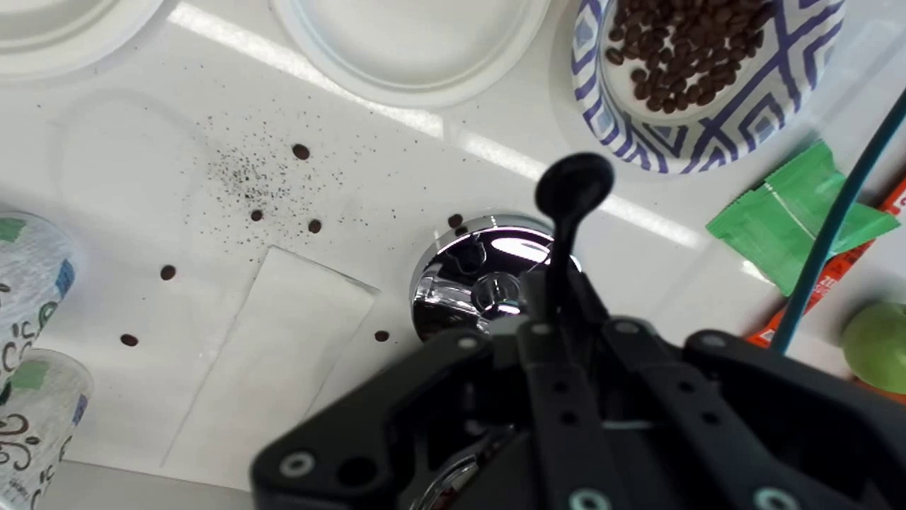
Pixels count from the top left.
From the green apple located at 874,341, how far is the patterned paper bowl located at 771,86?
That's roughly 24.0cm.

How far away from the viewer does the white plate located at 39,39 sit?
The white plate located at 39,39 sits about 25.8cm away.

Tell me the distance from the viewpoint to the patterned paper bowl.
I'd estimate 31.2cm.

